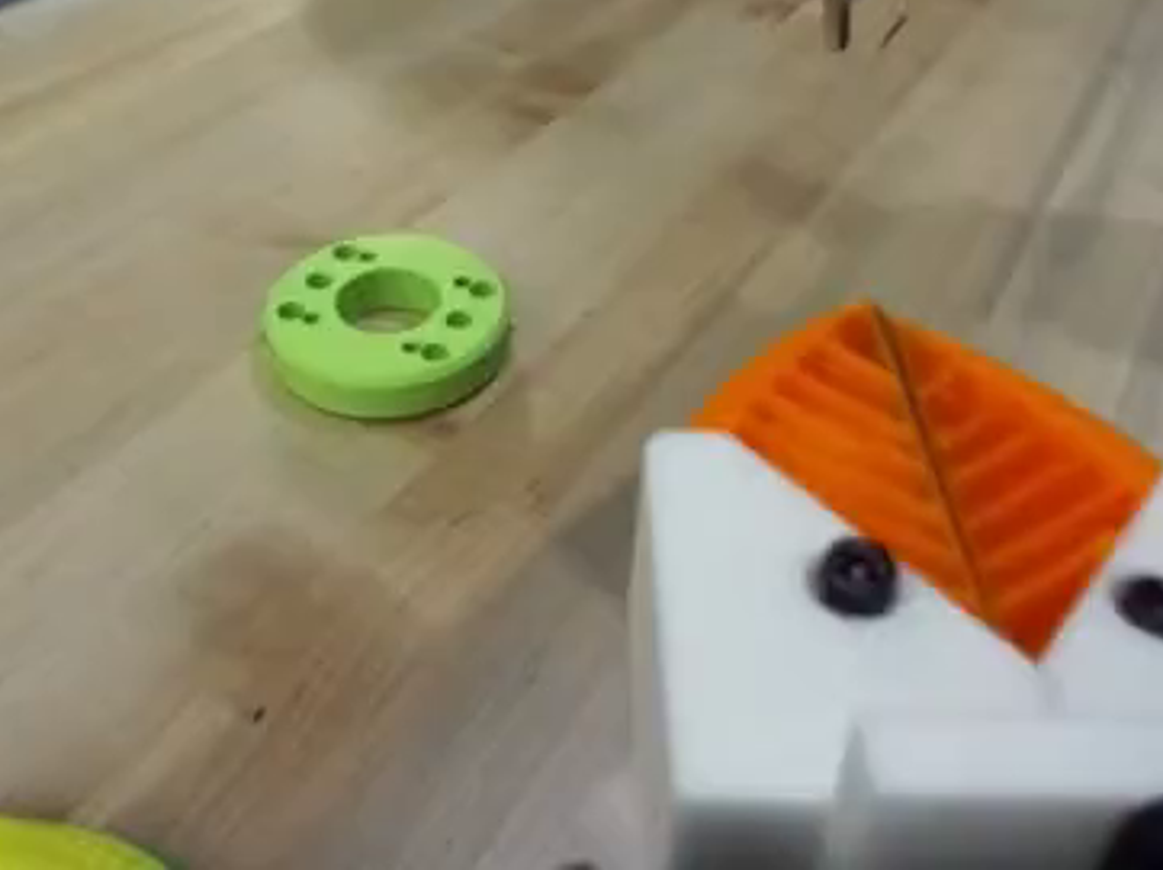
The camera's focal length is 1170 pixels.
1. depth of the lime-green disc
(A) 22.5cm (B) 5.7cm (C) 44.7cm (D) 11.4cm
(C)
2. The lime-green disc: how wide?
(A) 8.8cm (B) 5.3cm
(A)
